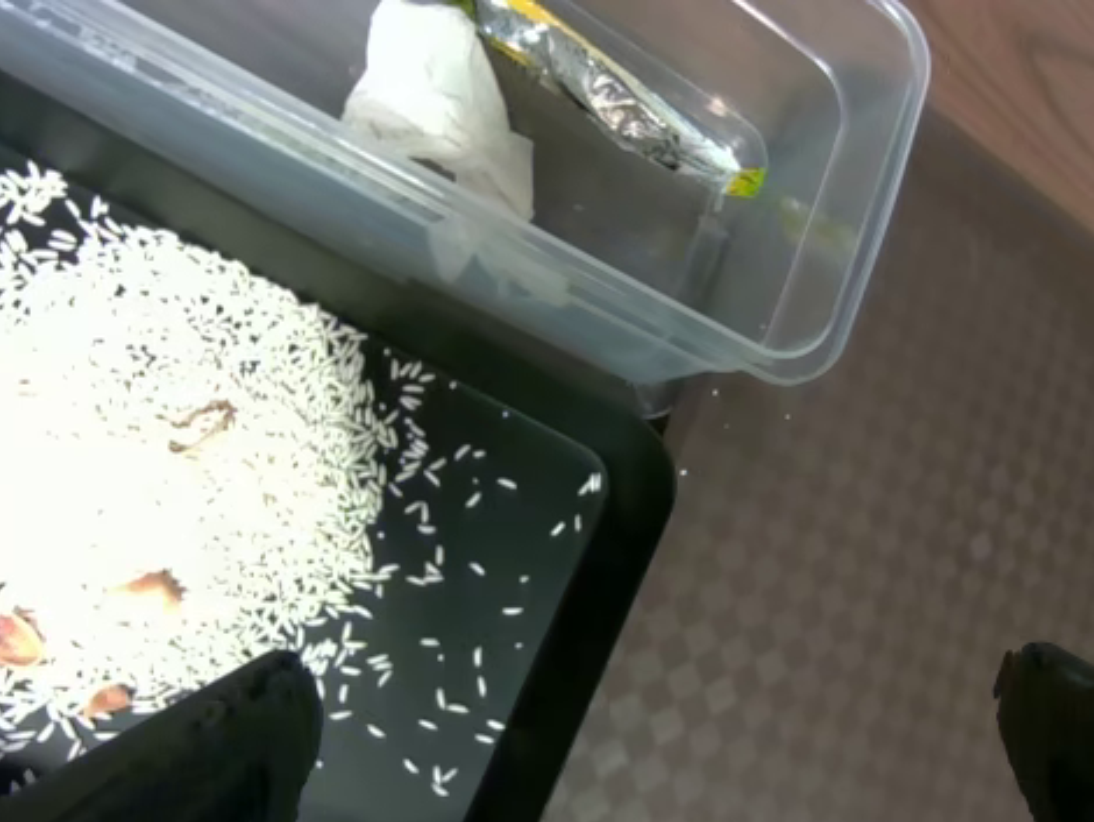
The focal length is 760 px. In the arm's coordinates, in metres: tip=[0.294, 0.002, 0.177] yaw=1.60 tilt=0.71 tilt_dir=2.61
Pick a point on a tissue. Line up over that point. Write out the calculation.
Tissue: pixel (445, 105)
Going straight down, the gripper lands at: (431, 578)
Offset right in the image ≈ -0.007 m
Offset up in the image ≈ 0.156 m
Image right, in the arm's axes = (cos(yaw), sin(yaw)) = (cos(1.60), sin(1.60)) = (-0.029, 1.000)
Image up, in the arm's axes = (-sin(yaw), cos(yaw)) = (-1.000, -0.029)
Move = offset right × image right + offset up × image up = -0.007 × (-0.029, 1.000) + 0.156 × (-1.000, -0.029) = (-0.156, -0.012) m
Target = tip + move = (0.294, 0.002) + (-0.156, -0.012) = (0.138, -0.010) m
Length of the move = √((-0.156)² + (-0.012)²) = 0.156 m
Lined up before moving (within 0.02 m)? 0.156 ≥ 0.02, so no
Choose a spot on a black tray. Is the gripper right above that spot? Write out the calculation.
Black tray: pixel (601, 580)
Going straight down, the gripper lands at: (431, 578)
Offset right in the image ≈ 0.061 m
Offset up in the image ≈ -0.002 m
Image right, in the arm's axes = (cos(yaw), sin(yaw)) = (cos(1.60), sin(1.60)) = (-0.029, 1.000)
Image up, in the arm's axes = (-sin(yaw), cos(yaw)) = (-1.000, -0.029)
Move = offset right × image right + offset up × image up = 0.061 × (-0.029, 1.000) + (-0.002) × (-1.000, -0.029) = (0.000, 0.061) m
Target = tip + move = (0.294, 0.002) + (0.000, 0.061) = (0.294, 0.063) m
Length of the move = √(0.000² + 0.061²) = 0.061 m
Lined up (within 0.02 m)? 0.061 ≥ 0.02, so no
